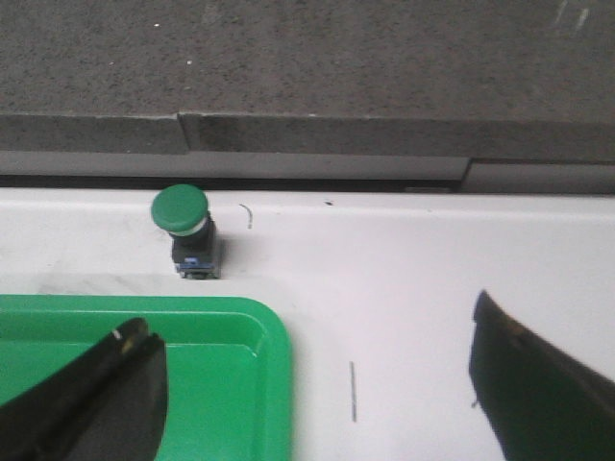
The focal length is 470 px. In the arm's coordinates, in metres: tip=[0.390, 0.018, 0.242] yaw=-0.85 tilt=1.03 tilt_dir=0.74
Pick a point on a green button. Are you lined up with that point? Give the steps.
Green button: at (180, 206)
Going straight down, the gripper lands: below the picture
Offset right in the picture ≈ -0.091 m
Offset up in the picture ≈ 0.154 m
Picture right, in the arm's axes = (cos(yaw), sin(yaw)) = (cos(-0.85), sin(-0.85)) = (0.660, -0.751)
Picture up, in the arm's axes = (-sin(yaw), cos(yaw)) = (0.751, 0.660)
Move = offset right × picture right + offset up × picture up = -0.091 × (0.660, -0.751) + 0.154 × (0.751, 0.660) = (0.056, 0.170) m
Goal = tip + move = (0.390, 0.018) + (0.056, 0.170) = (0.446, 0.188) m
Distance to move = √(0.056² + 0.170²) = 0.179 m
Lined up (within 0.02 m)? 0.179 ≥ 0.02, so no
